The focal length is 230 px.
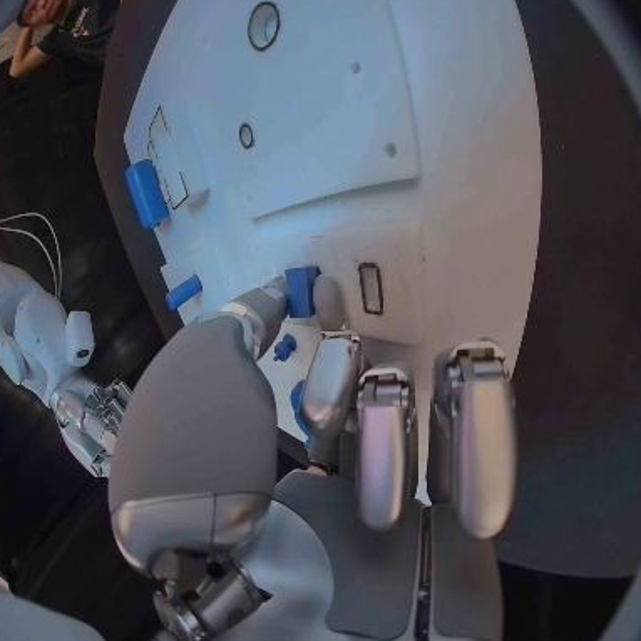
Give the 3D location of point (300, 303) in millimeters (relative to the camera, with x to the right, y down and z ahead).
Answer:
(-12, -8, 138)

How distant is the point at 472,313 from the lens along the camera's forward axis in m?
0.100

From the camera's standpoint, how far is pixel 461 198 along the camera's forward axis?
0.269 ft

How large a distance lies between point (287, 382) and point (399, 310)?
15.3 centimetres

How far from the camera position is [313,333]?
0.178 metres

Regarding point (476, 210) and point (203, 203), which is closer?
point (476, 210)

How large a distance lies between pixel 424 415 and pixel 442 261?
0.298 ft

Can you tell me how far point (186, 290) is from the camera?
21.4 centimetres

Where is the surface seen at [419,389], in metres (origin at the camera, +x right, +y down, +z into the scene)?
(0.066, 0.035, 0.141)

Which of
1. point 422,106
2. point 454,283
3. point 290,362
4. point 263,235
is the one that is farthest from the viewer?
point 290,362

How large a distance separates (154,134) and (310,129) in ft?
0.518

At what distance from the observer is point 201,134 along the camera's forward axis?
0.139m

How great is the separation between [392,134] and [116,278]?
4.319 feet

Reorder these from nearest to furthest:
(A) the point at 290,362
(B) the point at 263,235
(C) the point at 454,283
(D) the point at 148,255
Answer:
(C) the point at 454,283 < (B) the point at 263,235 < (A) the point at 290,362 < (D) the point at 148,255

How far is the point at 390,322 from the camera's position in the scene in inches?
4.91

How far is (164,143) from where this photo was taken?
142 mm

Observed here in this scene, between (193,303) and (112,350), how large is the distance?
114.2cm

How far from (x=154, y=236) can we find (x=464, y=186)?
1.268 feet

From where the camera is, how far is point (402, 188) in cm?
9.5

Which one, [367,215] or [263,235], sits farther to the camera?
[263,235]

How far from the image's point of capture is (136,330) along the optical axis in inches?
39.40

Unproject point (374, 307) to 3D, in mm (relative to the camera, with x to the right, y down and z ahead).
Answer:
(30, -6, 126)

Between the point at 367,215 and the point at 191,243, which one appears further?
the point at 191,243
